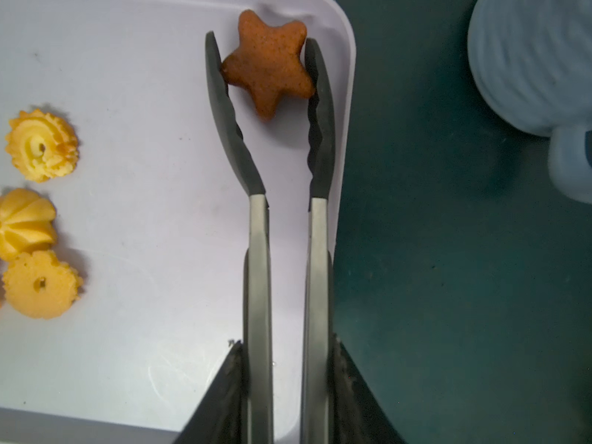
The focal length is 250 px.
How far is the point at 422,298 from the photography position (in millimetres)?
162

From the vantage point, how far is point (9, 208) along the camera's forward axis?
0.14m

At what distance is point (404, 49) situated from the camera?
0.508ft

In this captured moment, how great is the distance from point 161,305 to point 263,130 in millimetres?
123

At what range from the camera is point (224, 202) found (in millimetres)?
155

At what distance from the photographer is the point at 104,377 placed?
159 mm

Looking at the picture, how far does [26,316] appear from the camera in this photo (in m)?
0.16

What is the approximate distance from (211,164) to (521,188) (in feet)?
0.63

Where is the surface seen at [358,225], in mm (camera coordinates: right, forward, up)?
(39, 159, -2)

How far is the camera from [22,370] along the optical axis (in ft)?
0.52

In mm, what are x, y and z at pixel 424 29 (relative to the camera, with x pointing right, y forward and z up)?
(78, 155, 111)

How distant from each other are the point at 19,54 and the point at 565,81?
305mm

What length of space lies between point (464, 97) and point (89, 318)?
27.1 centimetres

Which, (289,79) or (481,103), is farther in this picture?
(481,103)

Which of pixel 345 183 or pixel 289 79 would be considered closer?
pixel 289 79

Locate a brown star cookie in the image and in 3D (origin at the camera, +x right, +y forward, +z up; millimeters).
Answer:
(268,65), at (-15, 131, 79)

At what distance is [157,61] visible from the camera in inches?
5.90
